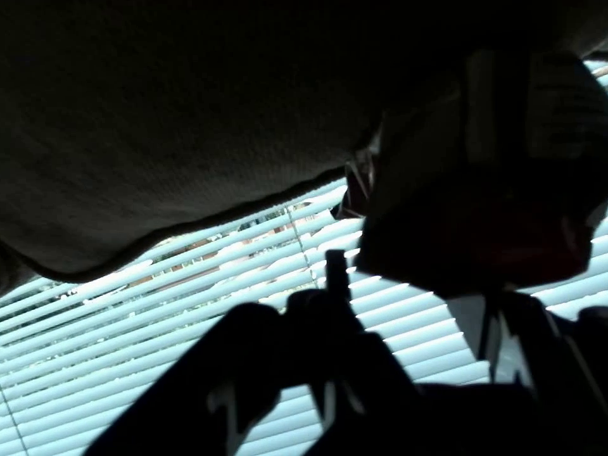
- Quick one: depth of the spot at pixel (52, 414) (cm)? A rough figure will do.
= 64
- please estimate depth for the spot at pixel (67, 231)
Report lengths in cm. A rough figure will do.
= 25
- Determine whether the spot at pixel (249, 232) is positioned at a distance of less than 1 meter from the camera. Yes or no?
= yes
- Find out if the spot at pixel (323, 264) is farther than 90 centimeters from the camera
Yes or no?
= no
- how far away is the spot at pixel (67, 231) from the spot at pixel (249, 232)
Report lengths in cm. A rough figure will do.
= 32
